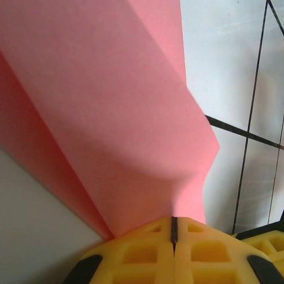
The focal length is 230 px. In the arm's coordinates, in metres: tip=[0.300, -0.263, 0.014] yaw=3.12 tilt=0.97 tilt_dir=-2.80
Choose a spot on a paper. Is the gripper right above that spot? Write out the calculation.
Paper: at (102, 106)
Going straight down, the gripper lands at: (161, 223)
Offset right in the picture ≈ -0.027 m
Offset up in the picture ≈ 0.048 m
Picture right, in the arm's axes = (cos(yaw), sin(yaw)) = (cos(3.12), sin(3.12)) = (-1.000, 0.022)
Picture up, in the arm's axes = (-sin(yaw), cos(yaw)) = (-0.022, -1.000)
Move = offset right * picture right + offset up * picture up = -0.027 * (-1.000, 0.022) + 0.048 * (-0.022, -1.000) = (0.026, -0.049) m
Goal = tip + move = (0.300, -0.263) + (0.026, -0.049) = (0.326, -0.312) m
Distance to move = sqrt(0.026^2 + (-0.049)^2) = 0.055 m
Lined up (within 0.02 m)? 0.055 >= 0.02, so no
